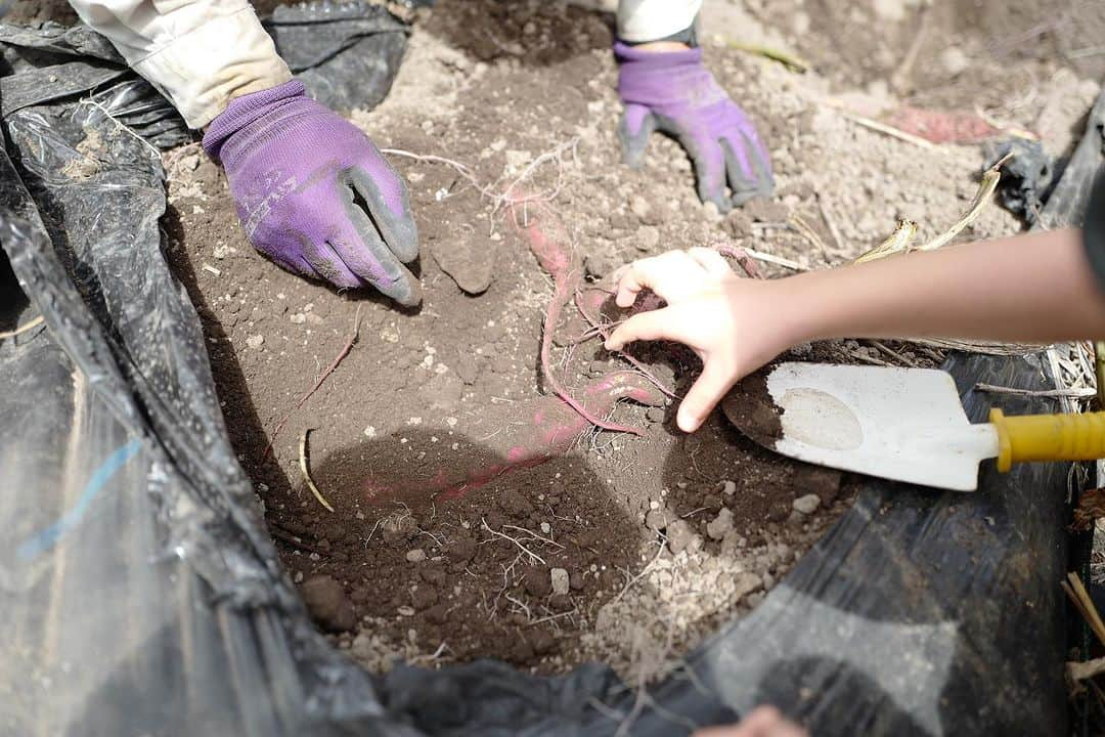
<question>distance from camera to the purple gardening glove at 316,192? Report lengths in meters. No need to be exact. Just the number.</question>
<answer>0.57</answer>
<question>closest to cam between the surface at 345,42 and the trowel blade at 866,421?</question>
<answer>trowel blade at 866,421</answer>
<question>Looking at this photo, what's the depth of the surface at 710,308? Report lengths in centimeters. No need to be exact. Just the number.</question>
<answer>50</answer>
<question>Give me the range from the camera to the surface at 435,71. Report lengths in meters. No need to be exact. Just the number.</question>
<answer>0.73</answer>
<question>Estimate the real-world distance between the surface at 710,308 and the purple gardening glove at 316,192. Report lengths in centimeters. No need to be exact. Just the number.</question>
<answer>25</answer>
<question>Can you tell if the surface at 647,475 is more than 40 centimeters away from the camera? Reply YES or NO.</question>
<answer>YES.</answer>
